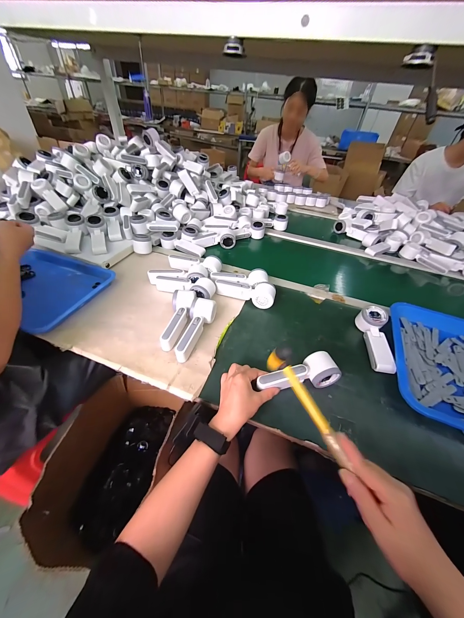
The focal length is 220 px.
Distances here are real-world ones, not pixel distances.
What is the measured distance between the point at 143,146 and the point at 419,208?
1.265 metres

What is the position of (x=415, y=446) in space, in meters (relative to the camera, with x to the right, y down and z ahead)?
(0.314, 0.236, 0.376)

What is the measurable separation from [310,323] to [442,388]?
0.290 meters

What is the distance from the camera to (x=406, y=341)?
20.66 inches

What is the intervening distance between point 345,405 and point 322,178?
1573 mm

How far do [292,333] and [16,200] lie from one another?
39.26 inches

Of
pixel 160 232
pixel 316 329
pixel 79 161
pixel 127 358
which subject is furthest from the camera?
pixel 79 161

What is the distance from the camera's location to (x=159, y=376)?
443 mm

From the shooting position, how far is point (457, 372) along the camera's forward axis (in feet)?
1.604

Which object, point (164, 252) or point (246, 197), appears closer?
point (164, 252)

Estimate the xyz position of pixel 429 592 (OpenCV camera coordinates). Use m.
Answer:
(0.182, 0.261, 0.202)

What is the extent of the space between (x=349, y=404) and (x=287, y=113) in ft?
5.287

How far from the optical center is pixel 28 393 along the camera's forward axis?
1.627 feet

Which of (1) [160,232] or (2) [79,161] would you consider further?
(2) [79,161]

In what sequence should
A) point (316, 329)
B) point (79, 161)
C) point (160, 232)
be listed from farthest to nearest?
1. point (79, 161)
2. point (160, 232)
3. point (316, 329)

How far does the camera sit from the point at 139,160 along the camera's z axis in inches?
36.42

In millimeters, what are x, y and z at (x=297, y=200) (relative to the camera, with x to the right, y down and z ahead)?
(366, -610, 1236)

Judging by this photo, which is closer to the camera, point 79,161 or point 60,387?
point 60,387

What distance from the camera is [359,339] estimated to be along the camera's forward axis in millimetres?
552

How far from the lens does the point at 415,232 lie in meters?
0.910

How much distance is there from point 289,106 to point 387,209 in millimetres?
854

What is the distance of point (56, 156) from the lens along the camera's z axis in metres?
0.925

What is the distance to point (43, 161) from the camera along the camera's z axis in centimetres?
87.4
